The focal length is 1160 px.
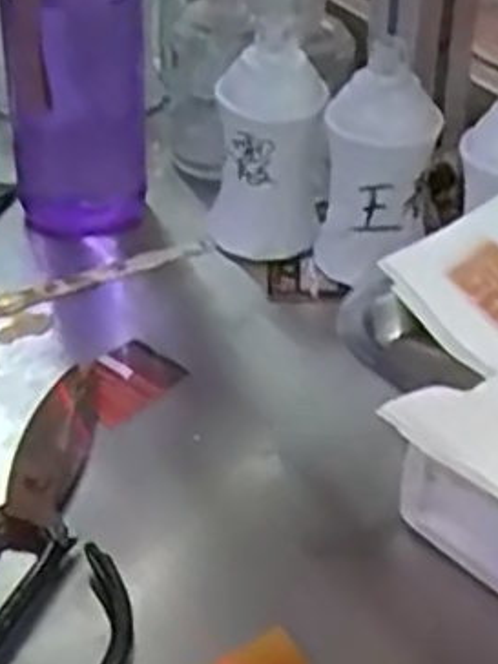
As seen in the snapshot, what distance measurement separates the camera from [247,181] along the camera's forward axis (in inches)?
22.44

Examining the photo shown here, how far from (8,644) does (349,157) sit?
0.277 m

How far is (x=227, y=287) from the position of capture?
0.590 metres

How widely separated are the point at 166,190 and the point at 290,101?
0.173m

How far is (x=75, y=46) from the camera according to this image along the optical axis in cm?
53.8

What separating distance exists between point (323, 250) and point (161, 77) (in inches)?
8.05

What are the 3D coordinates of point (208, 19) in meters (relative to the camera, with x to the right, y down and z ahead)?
(-0.021, -0.165, 0.620)

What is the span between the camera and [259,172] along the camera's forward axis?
56.6cm

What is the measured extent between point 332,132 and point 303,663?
0.256m

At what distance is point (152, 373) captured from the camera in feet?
1.787

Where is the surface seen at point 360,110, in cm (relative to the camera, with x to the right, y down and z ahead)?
(5.1, -10.2, 53.8)

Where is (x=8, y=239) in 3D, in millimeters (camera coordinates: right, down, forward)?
(-124, -47, 600)

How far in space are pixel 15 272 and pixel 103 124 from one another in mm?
91

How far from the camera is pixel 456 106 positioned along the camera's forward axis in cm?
61.2

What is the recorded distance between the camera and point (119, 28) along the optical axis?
1.822 ft

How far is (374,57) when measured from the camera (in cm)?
53.9

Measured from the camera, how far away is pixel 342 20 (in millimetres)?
606

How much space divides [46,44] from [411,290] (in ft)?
0.655
